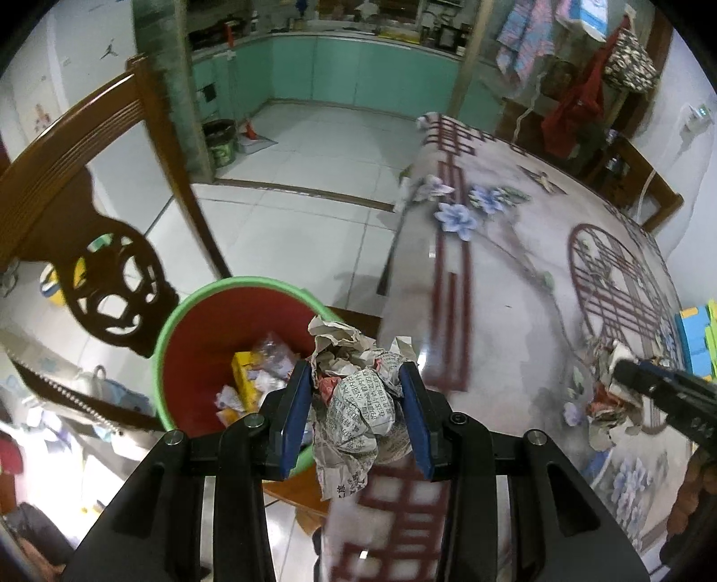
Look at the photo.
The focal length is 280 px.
**Depth to the spot at column 316, row 65, please. (in millimeters)**
1787 mm

**Depth to the spot at column 220, row 186, please. (in millimeters)**
1416 mm

**Depth to the spot at column 234, row 430, please. (in millimeters)**
71 mm

**Depth to the spot at column 156, row 414, please. (in millimeters)**
376 mm

**Depth to the spot at column 431, row 449, please. (in millimeters)**
69 mm

**Depth to the spot at column 347, row 522, please. (in millimeters)**
156 mm

**i need the depth for the spot at column 386, row 412
(in millimeters)**
96 mm

